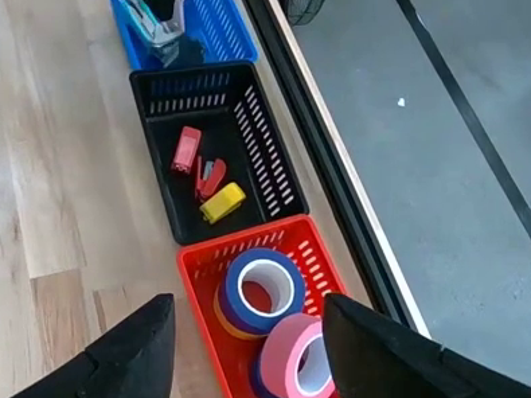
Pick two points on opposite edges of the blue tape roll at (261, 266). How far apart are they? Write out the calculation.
Actual size ≈ 6.4 cm
Edges: (224, 313), (294, 266)
Apparent size = √((294 − 224)² + (313 − 266)²) = 84 px
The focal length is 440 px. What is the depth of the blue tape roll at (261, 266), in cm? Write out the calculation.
Distance = focal length × actual size ÷ apparent size = 440 × 6.4 ÷ 84 = 33.5 cm
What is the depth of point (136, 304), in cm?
34.9
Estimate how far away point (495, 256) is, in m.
1.511
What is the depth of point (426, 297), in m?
1.384
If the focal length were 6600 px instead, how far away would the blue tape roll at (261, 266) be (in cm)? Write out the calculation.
Distance = focal length × actual size ÷ apparent size = 6600 × 6.4 ÷ 84 = 502.9 cm
